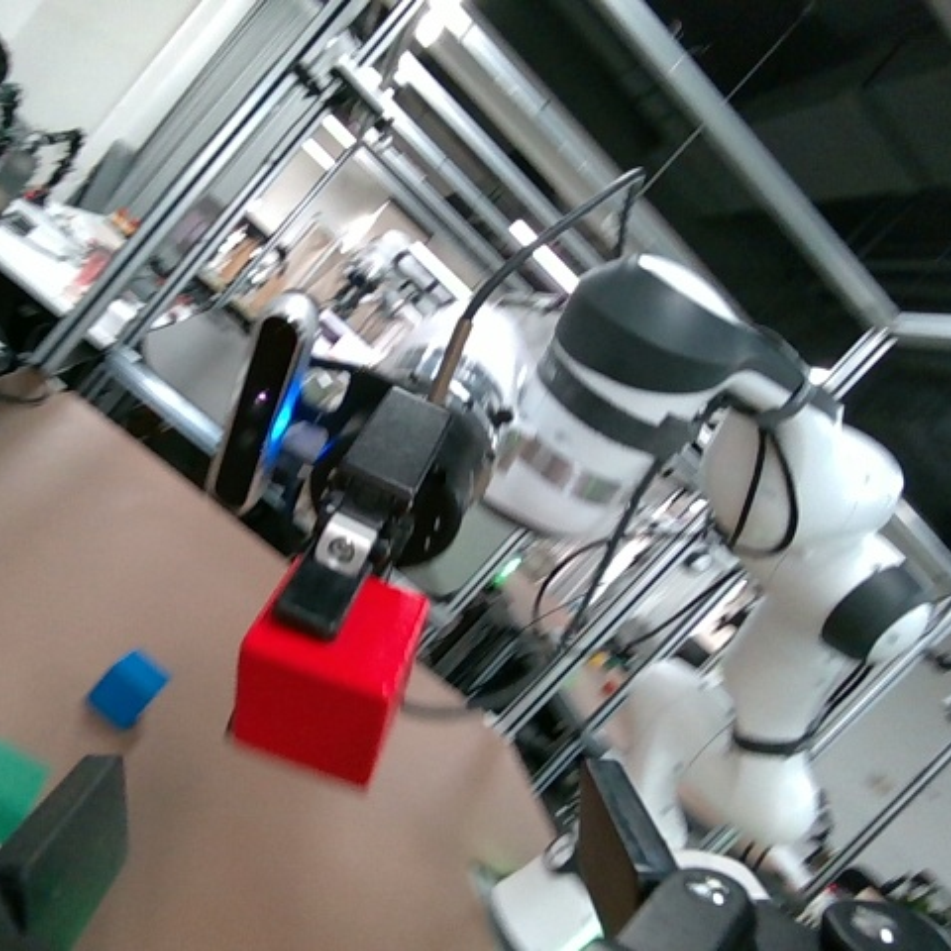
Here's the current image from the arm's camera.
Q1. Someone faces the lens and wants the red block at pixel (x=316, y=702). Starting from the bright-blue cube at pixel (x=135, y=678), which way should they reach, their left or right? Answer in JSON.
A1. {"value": "left"}

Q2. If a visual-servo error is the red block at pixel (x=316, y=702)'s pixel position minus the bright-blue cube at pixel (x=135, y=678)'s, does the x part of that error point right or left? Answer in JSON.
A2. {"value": "right"}

